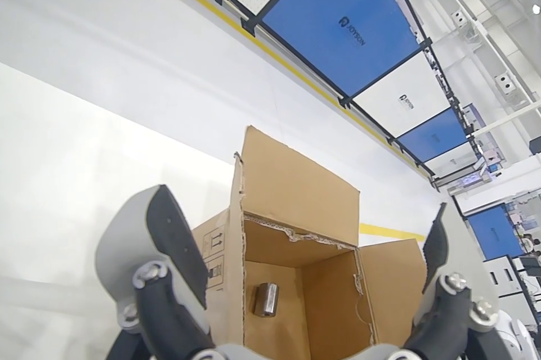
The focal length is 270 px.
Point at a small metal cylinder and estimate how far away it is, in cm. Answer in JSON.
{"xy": [267, 291], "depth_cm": 48.7}
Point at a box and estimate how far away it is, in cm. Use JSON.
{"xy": [287, 228], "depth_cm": 41.6}
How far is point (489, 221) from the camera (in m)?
6.39
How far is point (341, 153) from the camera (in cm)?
267.3
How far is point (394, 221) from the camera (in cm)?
304.9
